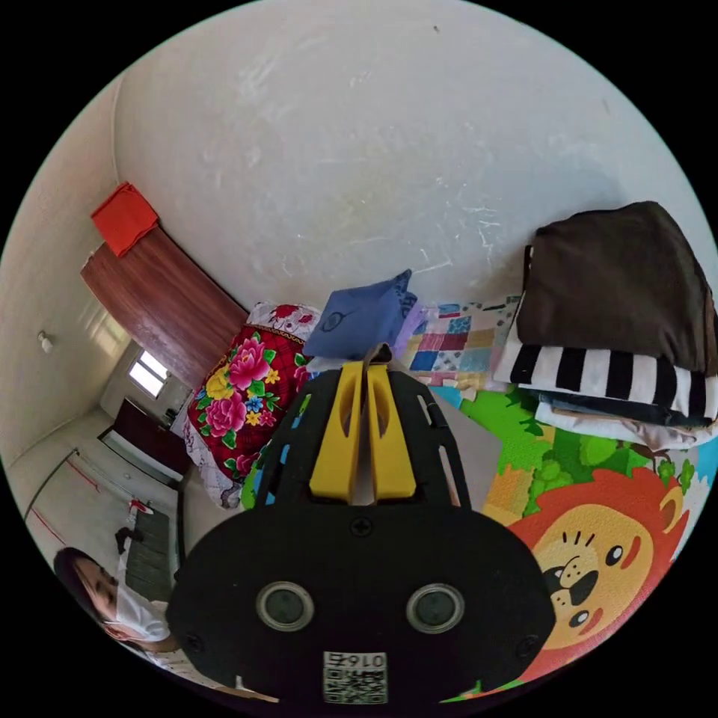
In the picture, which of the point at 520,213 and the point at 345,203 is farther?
the point at 345,203

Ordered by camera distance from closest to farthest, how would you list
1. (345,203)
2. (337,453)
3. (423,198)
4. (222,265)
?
(337,453), (423,198), (345,203), (222,265)

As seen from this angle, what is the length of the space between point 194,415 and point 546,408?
1.289 metres

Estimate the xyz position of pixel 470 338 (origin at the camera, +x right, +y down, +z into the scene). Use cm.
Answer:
(28.6, -7.0, 50.7)

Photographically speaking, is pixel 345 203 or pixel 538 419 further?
pixel 345 203

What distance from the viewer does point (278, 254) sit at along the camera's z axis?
0.768 metres

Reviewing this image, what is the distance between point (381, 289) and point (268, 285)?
70.6 centimetres

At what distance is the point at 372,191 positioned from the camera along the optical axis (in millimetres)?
423

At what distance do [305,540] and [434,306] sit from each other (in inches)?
27.62

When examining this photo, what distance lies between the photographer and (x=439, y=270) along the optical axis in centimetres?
53.9

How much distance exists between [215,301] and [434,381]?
148.3 cm

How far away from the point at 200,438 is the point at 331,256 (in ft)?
3.201

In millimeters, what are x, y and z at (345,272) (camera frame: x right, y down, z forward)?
(-59, -331, 712)

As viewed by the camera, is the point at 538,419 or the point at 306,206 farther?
the point at 306,206

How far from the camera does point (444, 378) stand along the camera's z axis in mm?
482

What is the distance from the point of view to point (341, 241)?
0.601m

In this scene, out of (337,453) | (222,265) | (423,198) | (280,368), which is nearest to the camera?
(337,453)

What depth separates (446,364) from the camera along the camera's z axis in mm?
507

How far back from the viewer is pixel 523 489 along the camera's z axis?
9.12 inches

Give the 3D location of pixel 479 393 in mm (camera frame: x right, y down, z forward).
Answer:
(247, 58, 397)

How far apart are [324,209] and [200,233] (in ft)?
2.908

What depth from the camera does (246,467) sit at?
706 mm

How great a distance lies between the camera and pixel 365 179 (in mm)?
399
